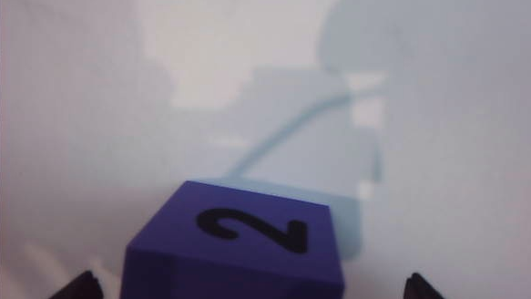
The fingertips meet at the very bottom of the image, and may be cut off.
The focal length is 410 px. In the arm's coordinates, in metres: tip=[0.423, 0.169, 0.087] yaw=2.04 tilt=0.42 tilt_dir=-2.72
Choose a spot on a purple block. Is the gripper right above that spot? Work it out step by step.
Purple block: pixel (233, 274)
Where the gripper would land: (253, 288)
Gap right in the image ≈ -0.004 m
Gap up in the image ≈ 0.003 m
Image right, in the arm's axes = (cos(yaw), sin(yaw)) = (cos(2.04), sin(2.04)) = (-0.452, 0.892)
Image up, in the arm's axes = (-sin(yaw), cos(yaw)) = (-0.892, -0.452)
Move = gap right × image right + gap up × image up = -0.004 × (-0.452, 0.892) + 0.003 × (-0.892, -0.452) = (-0.001, -0.005) m
New position = tip + move = (0.423, 0.169) + (-0.001, -0.005) = (0.422, 0.164) m
Length of the move = √((-0.001)² + (-0.005)²) = 0.005 m
Lined up (within 0.02 m)? 0.005 < 0.02, so yes
